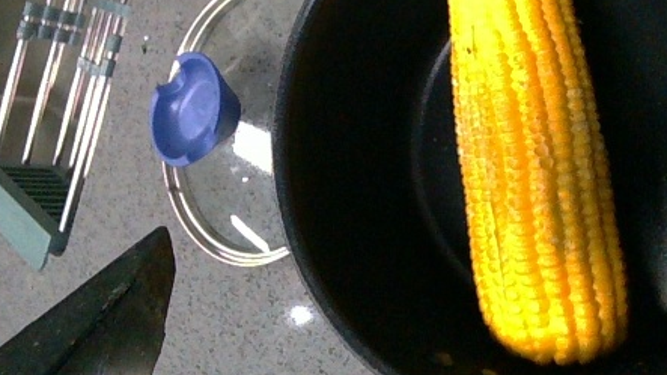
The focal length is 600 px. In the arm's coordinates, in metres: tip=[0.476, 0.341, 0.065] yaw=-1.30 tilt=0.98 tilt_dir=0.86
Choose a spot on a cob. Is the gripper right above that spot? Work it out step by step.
Cob: pixel (536, 139)
Going straight down, the gripper lands at: (629, 249)
Offset right in the picture ≈ -0.019 m
Offset up in the picture ≈ 0.034 m
Picture right, in the arm's axes = (cos(yaw), sin(yaw)) = (cos(-1.30), sin(-1.30)) = (0.267, -0.964)
Picture up, in the arm's axes = (-sin(yaw), cos(yaw)) = (0.964, 0.267)
Move = offset right × picture right + offset up × picture up = -0.019 × (0.267, -0.964) + 0.034 × (0.964, 0.267) = (0.028, 0.027) m
Goal = tip + move = (0.476, 0.341) + (0.028, 0.027) = (0.504, 0.368) m
Length of the move = √(0.028² + 0.027²) = 0.039 m
Lined up (within 0.02 m)? 0.039 ≥ 0.02, so no
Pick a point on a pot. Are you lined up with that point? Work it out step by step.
Pot: pixel (363, 192)
Going straight down, the gripper lands at: (629, 249)
Offset right in the picture ≈ -0.101 m
Offset up in the picture ≈ 0.022 m
Picture right, in the arm's axes = (cos(yaw), sin(yaw)) = (cos(-1.30), sin(-1.30)) = (0.267, -0.964)
Picture up, in the arm's axes = (-sin(yaw), cos(yaw)) = (0.964, 0.267)
Move = offset right × picture right + offset up × picture up = -0.101 × (0.267, -0.964) + 0.022 × (0.964, 0.267) = (-0.006, 0.103) m
Goal = tip + move = (0.476, 0.341) + (-0.006, 0.103) = (0.470, 0.444) m
Length of the move = √((-0.006)² + 0.103²) = 0.103 m
Lined up (within 0.02 m)? 0.103 ≥ 0.02, so no
